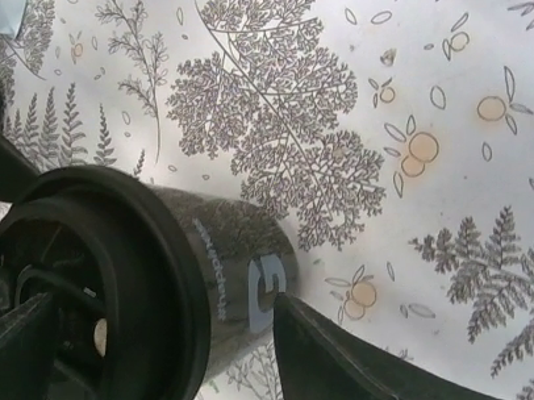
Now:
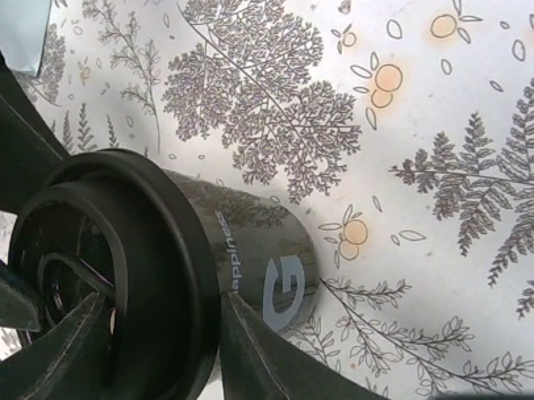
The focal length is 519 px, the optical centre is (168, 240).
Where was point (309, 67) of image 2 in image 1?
[339, 113]
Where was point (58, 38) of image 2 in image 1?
[46, 0]
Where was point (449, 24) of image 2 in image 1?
[497, 108]
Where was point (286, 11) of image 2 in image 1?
[320, 43]
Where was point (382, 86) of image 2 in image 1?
[415, 153]
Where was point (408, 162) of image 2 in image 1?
[430, 238]
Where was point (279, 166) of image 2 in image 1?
[291, 208]
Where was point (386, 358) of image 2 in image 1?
out of view
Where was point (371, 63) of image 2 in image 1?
[407, 127]
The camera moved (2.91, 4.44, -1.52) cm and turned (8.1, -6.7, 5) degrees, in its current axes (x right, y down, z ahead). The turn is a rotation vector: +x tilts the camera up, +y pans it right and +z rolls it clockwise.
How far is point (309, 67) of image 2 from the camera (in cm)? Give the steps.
Match in image 1: (339, 113)
Lens distortion: small
Corrected for the turn = (339, 113) rotated by (-8.1, 6.7, -5) degrees = (395, 167)
Parallax in y = 167 - 67 = 100 px
Pixels from centre = 167 - 240 = -73 px
Depth = (focal length × move down - pixels from centre × move ahead) / parallax = (519 × 4.44 - (-73) × (-1.52)) / 100 = (2304.36 - 110.96) / 100 = 2193.4 / 100 = 21.9 cm
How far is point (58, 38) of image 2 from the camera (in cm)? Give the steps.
Match in image 1: (46, 0)
Lens distortion: small
Corrected for the turn = (46, 0) rotated by (-8.1, 6.7, -5) degrees = (97, 96)
Parallax in y = 96 - 38 = 58 px
Pixels from centre = 96 - 240 = -144 px
Depth = (focal length × move down - pixels from centre × move ahead) / parallax = (519 × 4.44 - (-144) × (-1.52)) / 58 = (2304.36 - 218.88) / 58 = 2085.48 / 58 = 36.0 cm
